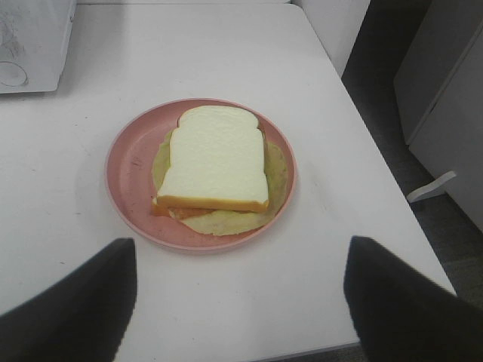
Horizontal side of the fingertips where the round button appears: left
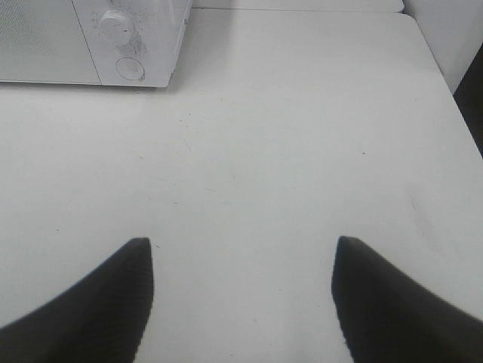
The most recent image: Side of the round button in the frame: left.
